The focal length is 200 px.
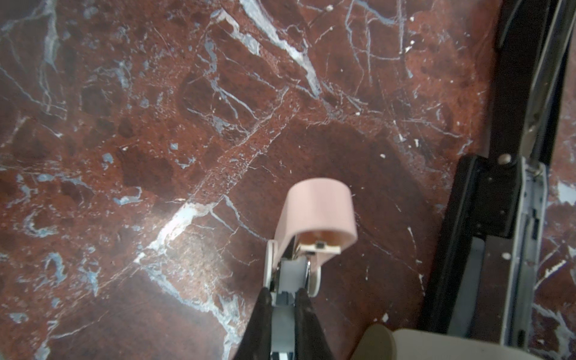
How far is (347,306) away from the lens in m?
0.129

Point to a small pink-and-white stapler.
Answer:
(318, 211)

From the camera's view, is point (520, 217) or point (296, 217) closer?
point (296, 217)

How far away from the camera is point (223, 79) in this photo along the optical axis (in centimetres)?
12.7

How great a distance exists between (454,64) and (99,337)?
0.277m

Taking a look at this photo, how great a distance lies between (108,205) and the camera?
118 mm

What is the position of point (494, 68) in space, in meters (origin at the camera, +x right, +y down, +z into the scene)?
(0.152, -0.075, 0.144)

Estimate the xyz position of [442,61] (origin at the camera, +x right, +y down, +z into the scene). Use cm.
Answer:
(11.3, -7.8, 14.1)

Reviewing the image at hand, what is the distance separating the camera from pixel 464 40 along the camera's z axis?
0.143 meters

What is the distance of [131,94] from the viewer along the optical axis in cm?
12.2

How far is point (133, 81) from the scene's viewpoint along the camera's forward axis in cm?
12.2

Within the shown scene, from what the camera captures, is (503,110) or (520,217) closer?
(520,217)

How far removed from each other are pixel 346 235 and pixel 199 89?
11.7 centimetres

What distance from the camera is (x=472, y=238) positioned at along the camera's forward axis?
12.5cm

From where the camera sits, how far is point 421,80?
13.9 centimetres

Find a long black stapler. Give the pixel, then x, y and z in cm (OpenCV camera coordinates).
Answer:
[511,193], at (12.6, 0.6, 11.0)

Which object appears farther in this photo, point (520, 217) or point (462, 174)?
point (462, 174)

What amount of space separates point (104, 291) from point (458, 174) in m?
0.231

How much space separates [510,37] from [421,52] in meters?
0.056
